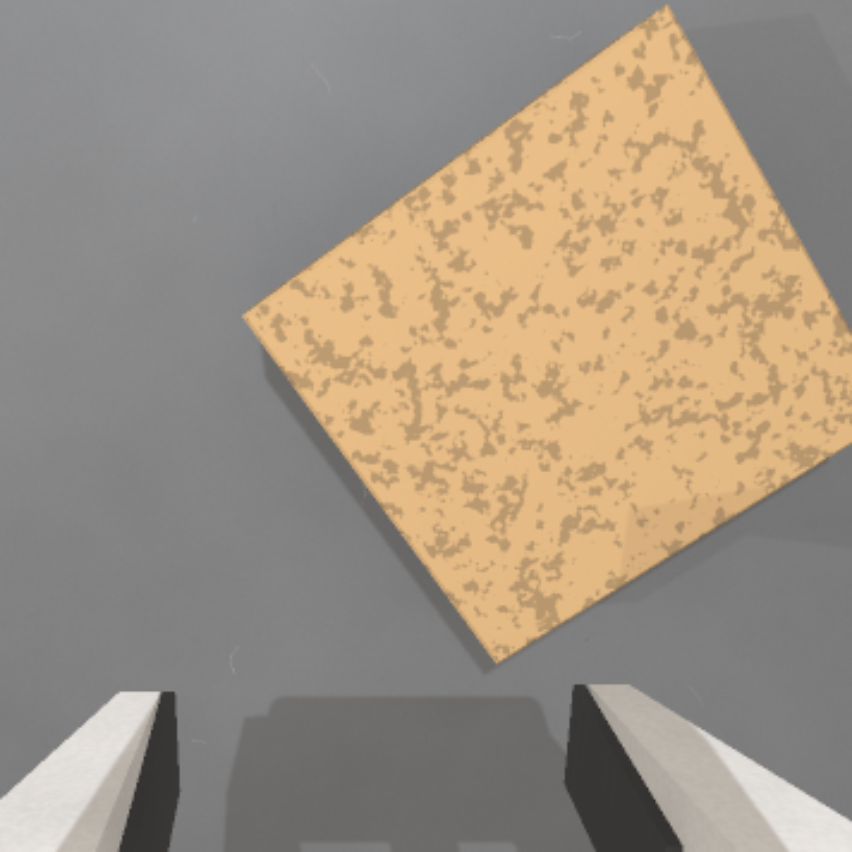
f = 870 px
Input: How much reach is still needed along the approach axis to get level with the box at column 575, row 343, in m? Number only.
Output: 0.058
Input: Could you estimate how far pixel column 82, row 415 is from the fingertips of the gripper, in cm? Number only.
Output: 11.0
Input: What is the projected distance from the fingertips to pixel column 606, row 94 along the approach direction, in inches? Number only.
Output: 2.3
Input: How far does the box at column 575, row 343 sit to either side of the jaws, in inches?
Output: right 1.6
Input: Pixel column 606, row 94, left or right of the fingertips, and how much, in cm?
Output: right 4.4
